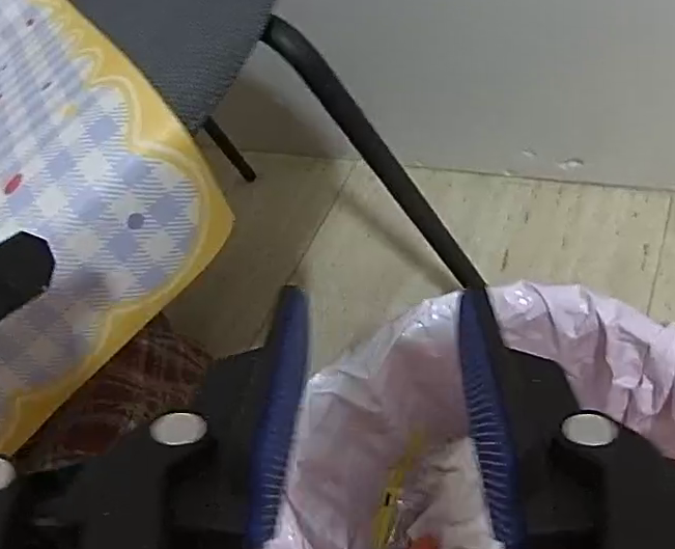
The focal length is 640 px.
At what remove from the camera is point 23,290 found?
0.168m

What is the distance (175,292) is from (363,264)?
0.479 meters

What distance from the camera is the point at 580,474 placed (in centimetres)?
7.5

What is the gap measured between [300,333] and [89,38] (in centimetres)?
39.2

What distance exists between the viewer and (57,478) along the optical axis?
7.9cm

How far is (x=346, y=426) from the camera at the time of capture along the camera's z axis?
1.394 feet

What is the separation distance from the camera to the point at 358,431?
43.3cm

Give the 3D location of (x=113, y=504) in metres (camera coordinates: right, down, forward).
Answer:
(-0.027, 0.028, 0.070)

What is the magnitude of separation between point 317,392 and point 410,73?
1.499 ft

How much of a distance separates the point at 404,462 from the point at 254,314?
0.434 m

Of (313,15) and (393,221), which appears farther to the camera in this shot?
(393,221)

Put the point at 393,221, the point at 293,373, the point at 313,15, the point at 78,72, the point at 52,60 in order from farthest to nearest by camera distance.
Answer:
the point at 393,221 → the point at 313,15 → the point at 52,60 → the point at 78,72 → the point at 293,373

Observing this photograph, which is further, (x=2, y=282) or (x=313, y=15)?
(x=313, y=15)

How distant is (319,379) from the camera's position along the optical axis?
0.415m

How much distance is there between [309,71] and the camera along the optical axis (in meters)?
0.388

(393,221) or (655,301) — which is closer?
(655,301)

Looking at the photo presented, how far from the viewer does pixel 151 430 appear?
0.273ft

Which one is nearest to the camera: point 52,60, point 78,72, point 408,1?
point 78,72

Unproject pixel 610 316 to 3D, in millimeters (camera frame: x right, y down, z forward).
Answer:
(158, 29, 352)

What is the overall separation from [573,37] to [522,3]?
63 mm

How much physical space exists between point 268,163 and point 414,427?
66.4cm

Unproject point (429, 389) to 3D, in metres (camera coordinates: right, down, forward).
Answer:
(0.063, 0.081, 0.439)

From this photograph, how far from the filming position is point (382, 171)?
46.0cm
